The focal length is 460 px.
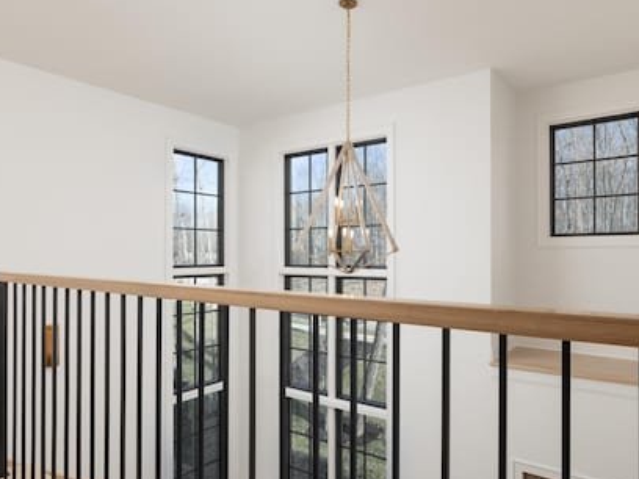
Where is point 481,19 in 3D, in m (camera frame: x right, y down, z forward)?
(1.00, -1.34, 2.80)

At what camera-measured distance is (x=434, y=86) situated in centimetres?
381

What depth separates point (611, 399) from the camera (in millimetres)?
2796

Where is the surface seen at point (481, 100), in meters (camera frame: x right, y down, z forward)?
(1.26, -1.06, 3.49)

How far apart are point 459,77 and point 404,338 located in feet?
7.13

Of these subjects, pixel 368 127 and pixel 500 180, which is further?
pixel 368 127

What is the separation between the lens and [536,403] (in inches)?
122

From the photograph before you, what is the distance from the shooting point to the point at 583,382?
2.91 metres

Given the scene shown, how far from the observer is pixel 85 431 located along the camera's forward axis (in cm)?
419

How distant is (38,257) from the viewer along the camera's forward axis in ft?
13.0

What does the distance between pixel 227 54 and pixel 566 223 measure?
2.92 m

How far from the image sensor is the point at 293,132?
16.2 feet

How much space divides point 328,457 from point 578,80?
13.3 feet

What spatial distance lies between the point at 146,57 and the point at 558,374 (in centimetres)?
371

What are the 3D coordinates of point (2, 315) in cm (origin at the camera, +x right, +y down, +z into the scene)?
(-126, 32, 209)

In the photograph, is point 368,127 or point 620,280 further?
point 368,127

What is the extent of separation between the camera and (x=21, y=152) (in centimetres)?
390

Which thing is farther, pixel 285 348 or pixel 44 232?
pixel 44 232

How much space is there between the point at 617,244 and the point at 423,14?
2.21 meters

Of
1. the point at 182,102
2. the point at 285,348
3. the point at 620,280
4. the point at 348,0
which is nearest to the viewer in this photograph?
the point at 285,348

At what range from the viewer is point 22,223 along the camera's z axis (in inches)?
153

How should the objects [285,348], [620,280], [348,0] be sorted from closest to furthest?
[285,348], [348,0], [620,280]

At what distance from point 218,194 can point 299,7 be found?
2900mm
